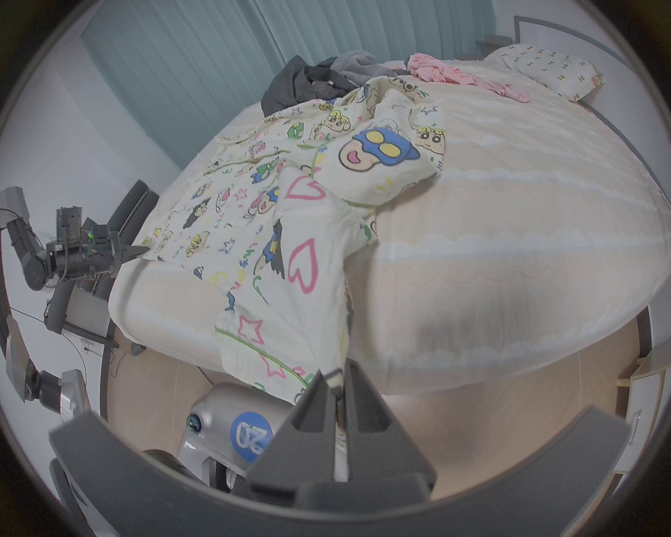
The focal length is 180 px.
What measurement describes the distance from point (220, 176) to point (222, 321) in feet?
0.921

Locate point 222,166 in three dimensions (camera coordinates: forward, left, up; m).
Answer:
(0.294, 0.223, 0.203)

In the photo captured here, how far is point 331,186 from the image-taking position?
118mm

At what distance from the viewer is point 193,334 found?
0.152 metres

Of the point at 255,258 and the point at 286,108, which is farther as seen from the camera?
the point at 286,108

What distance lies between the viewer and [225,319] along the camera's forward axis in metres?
0.123

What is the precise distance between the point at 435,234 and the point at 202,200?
335mm

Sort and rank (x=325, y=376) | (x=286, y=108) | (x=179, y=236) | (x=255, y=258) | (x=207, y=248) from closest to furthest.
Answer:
1. (x=325, y=376)
2. (x=255, y=258)
3. (x=207, y=248)
4. (x=179, y=236)
5. (x=286, y=108)

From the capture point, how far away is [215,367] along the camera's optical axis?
0.554ft

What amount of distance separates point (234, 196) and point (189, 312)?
0.507 ft

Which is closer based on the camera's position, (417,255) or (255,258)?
(417,255)

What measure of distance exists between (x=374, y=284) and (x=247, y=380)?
0.117 m

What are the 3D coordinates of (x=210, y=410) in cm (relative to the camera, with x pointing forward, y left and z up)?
(25.5, 24.6, -27.7)

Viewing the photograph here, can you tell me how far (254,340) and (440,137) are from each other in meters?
0.268

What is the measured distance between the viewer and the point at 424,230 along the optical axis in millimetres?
121

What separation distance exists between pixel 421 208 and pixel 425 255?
0.145 feet

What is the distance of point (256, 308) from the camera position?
120 millimetres

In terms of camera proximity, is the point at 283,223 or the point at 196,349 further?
the point at 196,349

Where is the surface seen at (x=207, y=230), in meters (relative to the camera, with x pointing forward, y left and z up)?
(0.199, 0.163, 0.050)

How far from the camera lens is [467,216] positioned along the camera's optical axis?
0.382 feet

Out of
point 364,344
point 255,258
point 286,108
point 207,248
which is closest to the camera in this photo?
point 364,344

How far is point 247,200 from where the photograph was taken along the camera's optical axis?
0.644ft

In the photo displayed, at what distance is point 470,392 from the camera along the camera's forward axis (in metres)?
0.358
